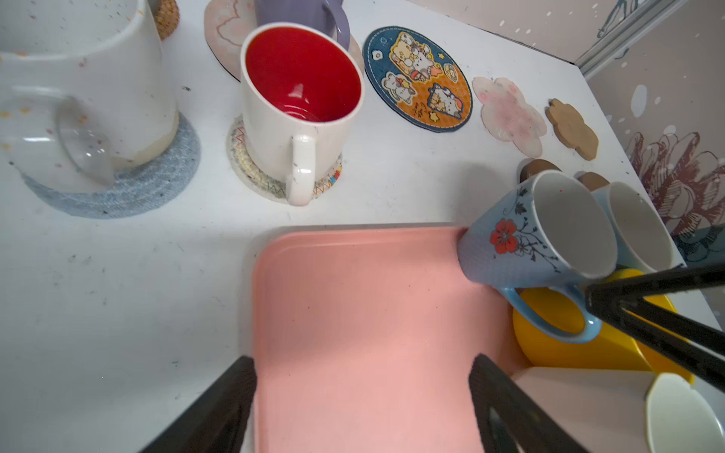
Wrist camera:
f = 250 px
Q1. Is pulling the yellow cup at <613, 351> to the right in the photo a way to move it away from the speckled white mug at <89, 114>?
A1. Yes

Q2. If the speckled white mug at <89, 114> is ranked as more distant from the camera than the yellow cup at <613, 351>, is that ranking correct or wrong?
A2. Wrong

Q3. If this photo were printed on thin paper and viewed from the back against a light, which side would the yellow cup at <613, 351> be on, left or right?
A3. Left

